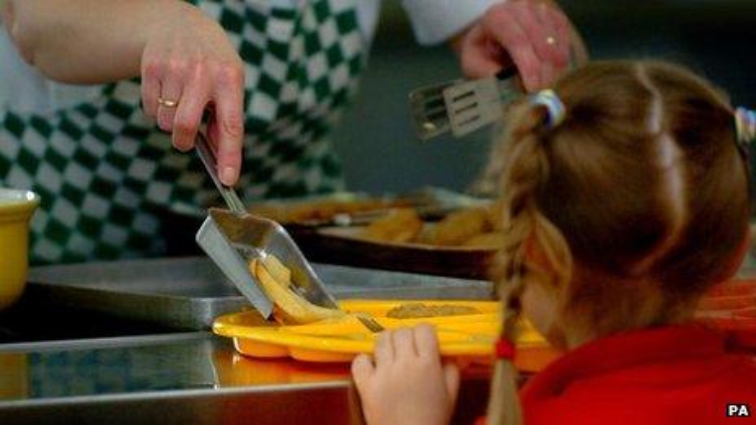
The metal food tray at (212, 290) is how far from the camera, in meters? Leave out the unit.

2.84

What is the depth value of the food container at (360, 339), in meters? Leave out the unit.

2.35

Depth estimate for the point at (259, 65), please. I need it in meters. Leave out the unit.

3.24

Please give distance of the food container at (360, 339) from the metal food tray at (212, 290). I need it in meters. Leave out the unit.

0.52

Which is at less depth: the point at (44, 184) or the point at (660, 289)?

point at (660, 289)

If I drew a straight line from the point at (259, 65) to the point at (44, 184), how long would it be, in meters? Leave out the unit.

0.31

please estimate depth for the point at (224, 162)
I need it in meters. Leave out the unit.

2.54

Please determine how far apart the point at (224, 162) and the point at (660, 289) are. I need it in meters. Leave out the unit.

0.50

